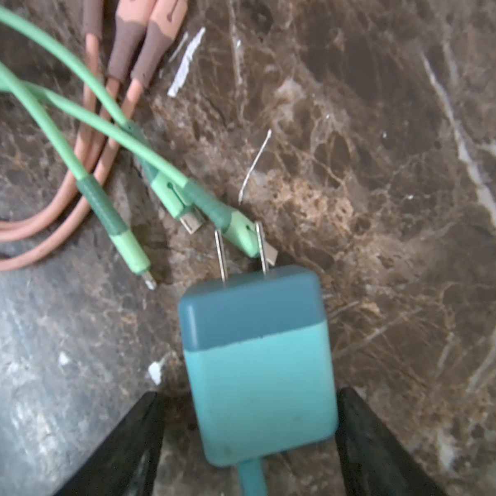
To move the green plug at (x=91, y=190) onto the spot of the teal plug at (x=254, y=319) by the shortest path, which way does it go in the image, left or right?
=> Right.
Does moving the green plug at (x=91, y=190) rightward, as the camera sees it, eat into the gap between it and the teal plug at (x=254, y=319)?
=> Yes.
